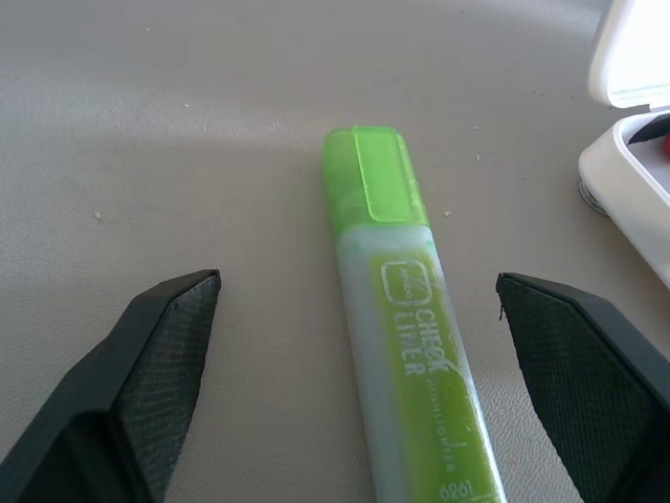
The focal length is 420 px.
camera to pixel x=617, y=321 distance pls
6.8 centimetres

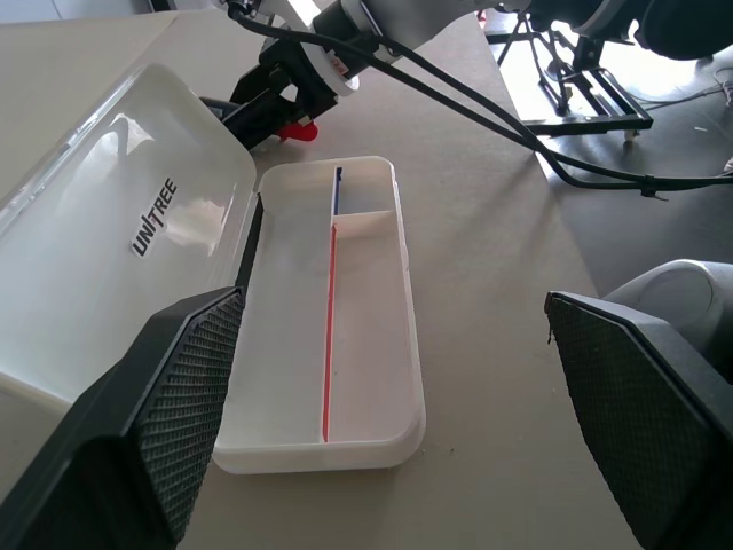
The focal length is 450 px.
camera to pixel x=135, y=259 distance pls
19.6 centimetres

